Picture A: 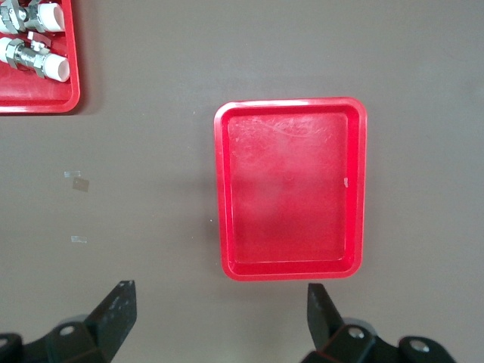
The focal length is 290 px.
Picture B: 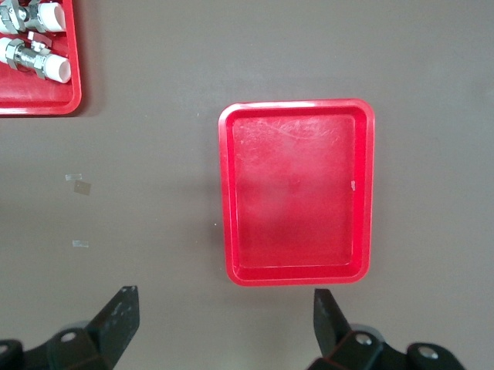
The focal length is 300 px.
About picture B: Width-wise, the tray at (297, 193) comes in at 26.6 cm.
